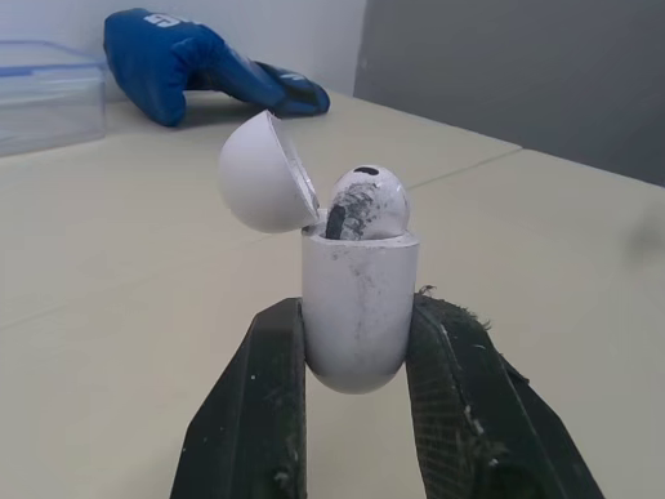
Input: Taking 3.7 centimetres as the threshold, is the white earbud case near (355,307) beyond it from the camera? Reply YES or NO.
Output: YES
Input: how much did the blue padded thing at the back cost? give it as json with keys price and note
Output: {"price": null, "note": "can't tell the price from a photo"}
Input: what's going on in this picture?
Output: a dark two-fingered gripper is holding a small white earbud case with its lid flipped open and an earbud inside, above a pale surface with a blue padded item and a clear plastic container in the background.
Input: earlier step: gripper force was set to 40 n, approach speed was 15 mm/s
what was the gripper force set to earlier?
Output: 40 n
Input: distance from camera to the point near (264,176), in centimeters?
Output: 8.0 centimetres
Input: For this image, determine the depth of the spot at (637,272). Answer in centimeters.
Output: 40.8 centimetres
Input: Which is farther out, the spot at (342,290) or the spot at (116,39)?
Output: the spot at (116,39)
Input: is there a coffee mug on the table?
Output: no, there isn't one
